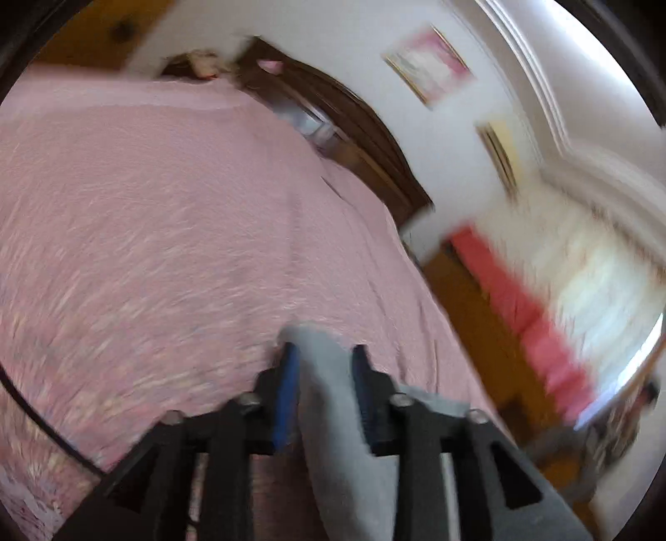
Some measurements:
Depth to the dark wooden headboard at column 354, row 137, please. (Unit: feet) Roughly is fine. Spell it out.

six feet

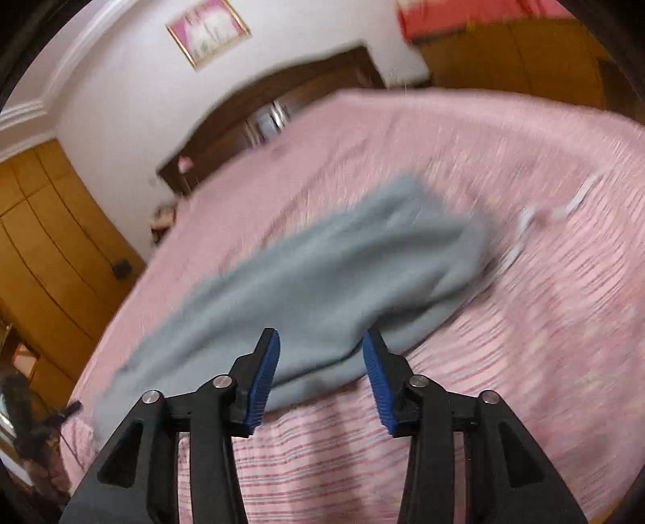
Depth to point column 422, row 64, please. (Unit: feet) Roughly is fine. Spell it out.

five feet

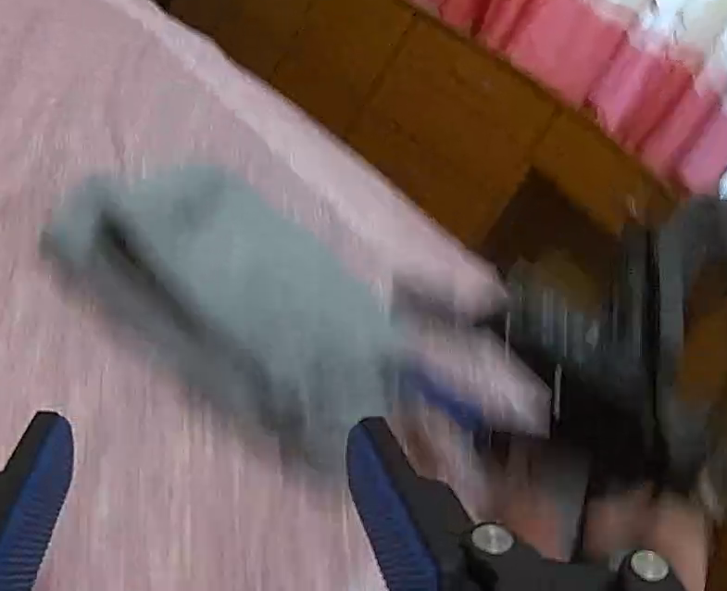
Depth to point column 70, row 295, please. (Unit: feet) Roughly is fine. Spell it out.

one foot

